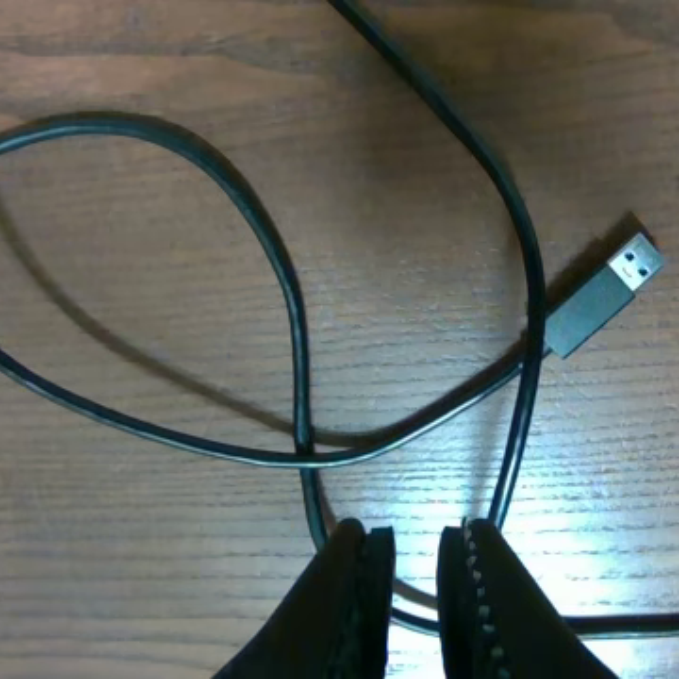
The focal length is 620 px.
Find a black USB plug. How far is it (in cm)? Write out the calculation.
Location: (596, 300)
Edge pixels: (548, 346), (654, 247)
Span in the image = √((654 - 548)² + (346 - 247)²) = 145 px
Real span ≈ 4.1 cm
Depth = focal length × real span / span in the image = 620 × 4.1 / 145 = 17.5 cm
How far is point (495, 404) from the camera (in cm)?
18.5
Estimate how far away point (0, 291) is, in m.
0.19
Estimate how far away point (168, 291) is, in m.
0.18
